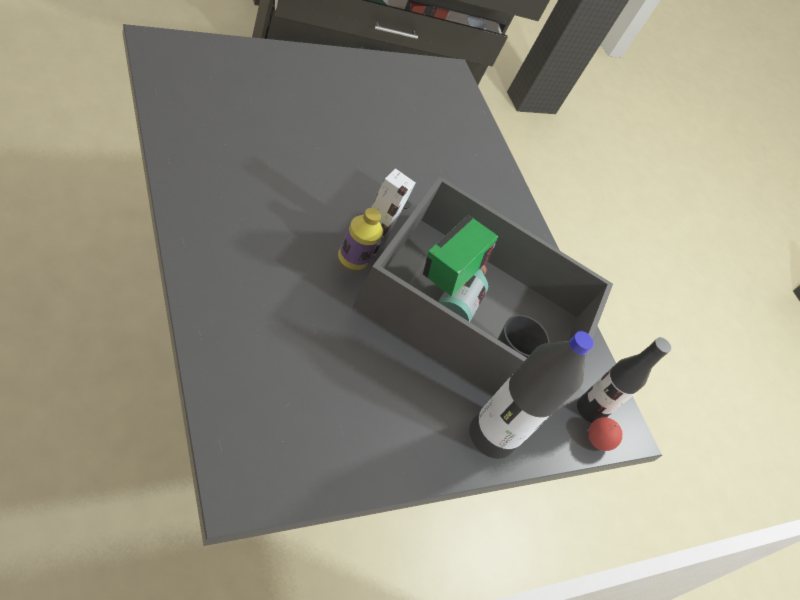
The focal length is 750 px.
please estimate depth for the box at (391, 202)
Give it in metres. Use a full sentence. The z-distance from the camera to the box at (391, 202) is 1.36 m.
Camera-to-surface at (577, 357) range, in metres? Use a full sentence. The surface at (577, 357) has a depth from the camera of 1.09 m.
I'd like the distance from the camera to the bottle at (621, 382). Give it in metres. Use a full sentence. The distance from the camera to the bottle at (621, 382) is 1.31 m.
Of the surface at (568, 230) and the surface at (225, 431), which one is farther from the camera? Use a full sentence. Of the two, the surface at (225, 431) and the surface at (568, 230), the farther is the surface at (568, 230).
